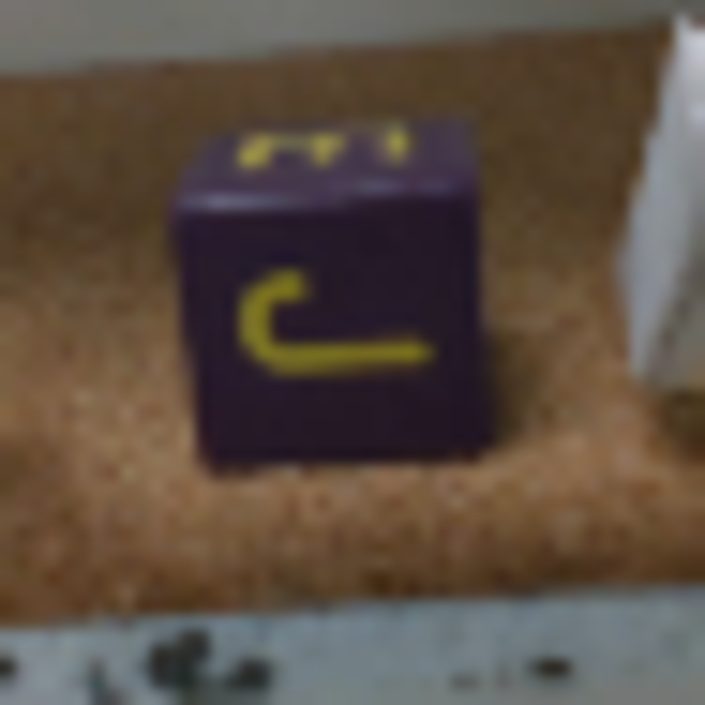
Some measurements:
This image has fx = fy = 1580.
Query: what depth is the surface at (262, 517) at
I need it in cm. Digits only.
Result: 17.4
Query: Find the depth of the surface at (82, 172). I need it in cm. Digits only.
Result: 33.0
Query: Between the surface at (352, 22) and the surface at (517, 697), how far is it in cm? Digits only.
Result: 31.3
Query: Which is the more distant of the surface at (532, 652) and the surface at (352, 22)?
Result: surface at (352, 22)
